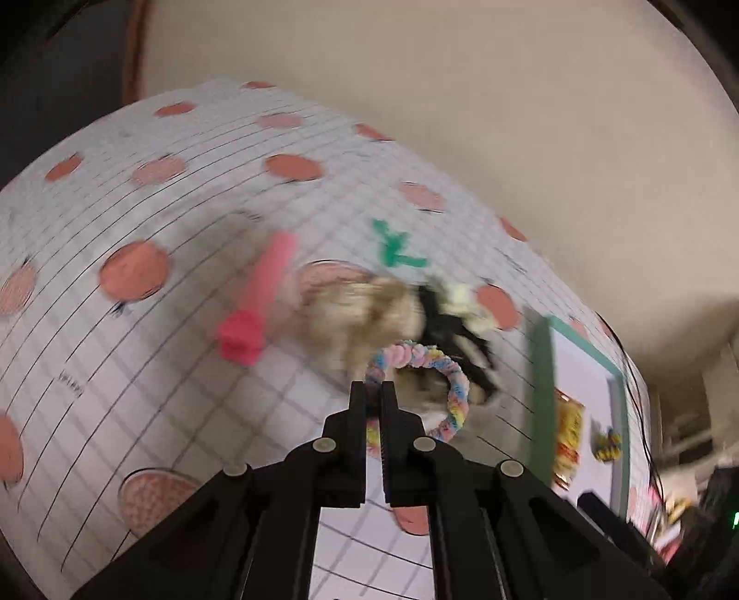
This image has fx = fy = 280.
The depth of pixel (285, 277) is 217 mm.
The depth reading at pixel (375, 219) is 293 mm.
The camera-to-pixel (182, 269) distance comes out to 184 mm.
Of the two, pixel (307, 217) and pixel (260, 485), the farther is pixel (307, 217).
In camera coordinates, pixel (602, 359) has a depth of 317 mm.
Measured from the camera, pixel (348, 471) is 70 mm away.
